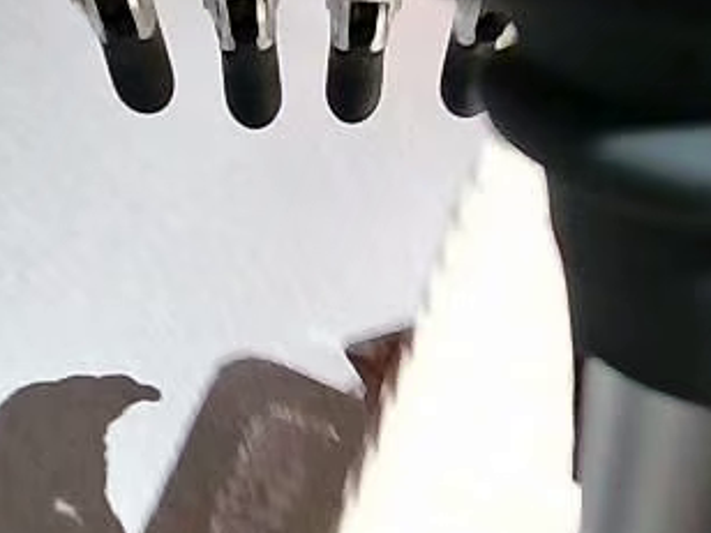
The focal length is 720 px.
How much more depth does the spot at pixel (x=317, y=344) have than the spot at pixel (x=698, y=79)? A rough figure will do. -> 22 inches
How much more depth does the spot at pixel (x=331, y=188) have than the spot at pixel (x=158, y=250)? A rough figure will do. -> 5 inches
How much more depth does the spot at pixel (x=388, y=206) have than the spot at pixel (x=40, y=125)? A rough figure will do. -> 6 inches
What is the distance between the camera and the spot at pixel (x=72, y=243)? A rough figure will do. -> 22 inches
